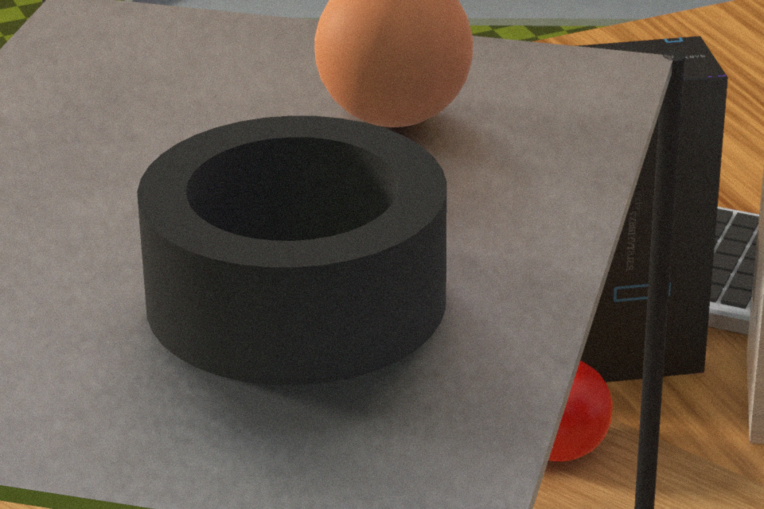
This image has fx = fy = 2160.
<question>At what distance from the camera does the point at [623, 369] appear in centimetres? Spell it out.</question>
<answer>one hundred thirty centimetres</answer>
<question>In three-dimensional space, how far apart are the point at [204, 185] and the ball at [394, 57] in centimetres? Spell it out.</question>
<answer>twelve centimetres</answer>
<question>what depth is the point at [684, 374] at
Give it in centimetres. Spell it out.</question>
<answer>one hundred thirty-one centimetres</answer>
